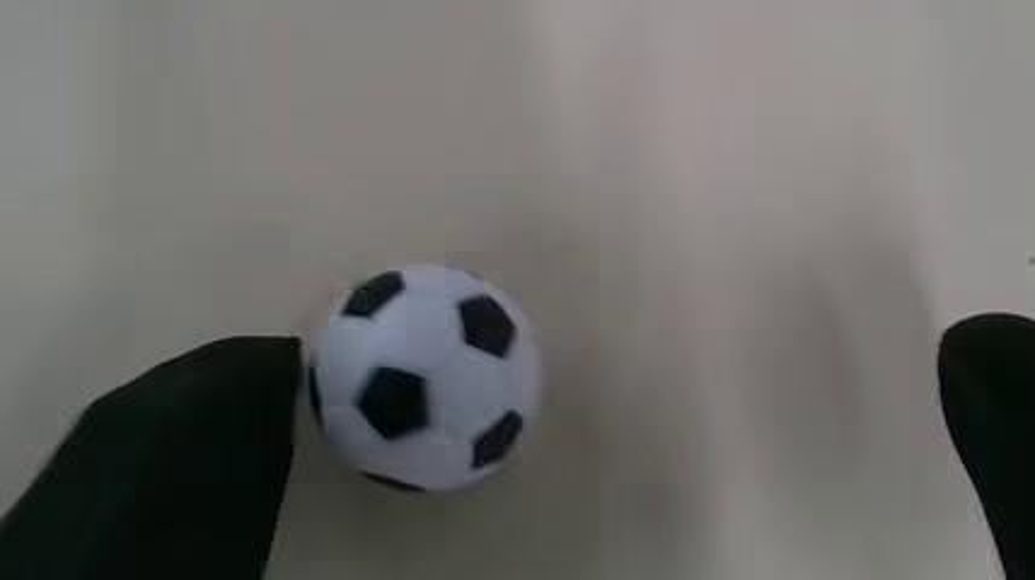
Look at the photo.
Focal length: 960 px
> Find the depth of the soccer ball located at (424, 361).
Roughly 8.8cm.
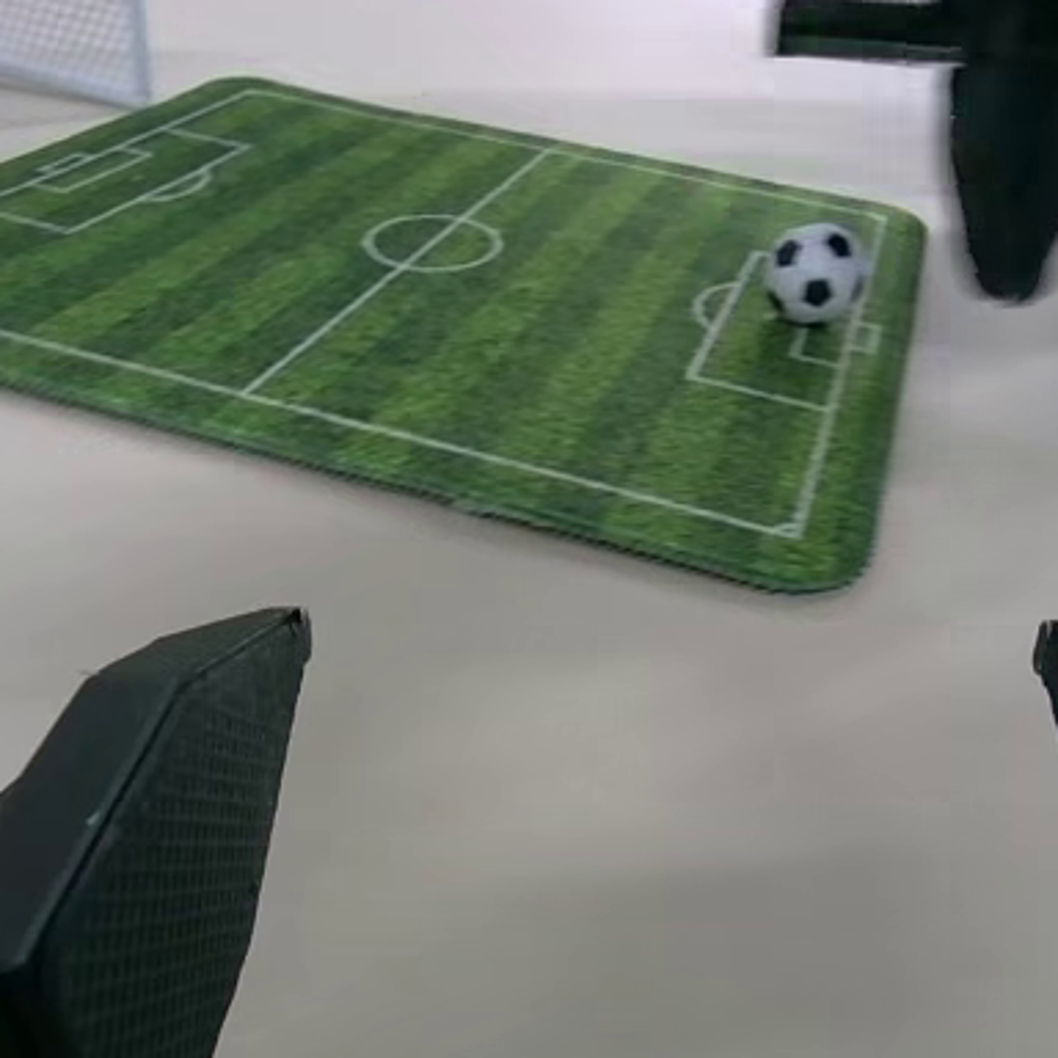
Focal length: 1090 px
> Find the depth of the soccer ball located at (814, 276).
Roughly 23.7cm.
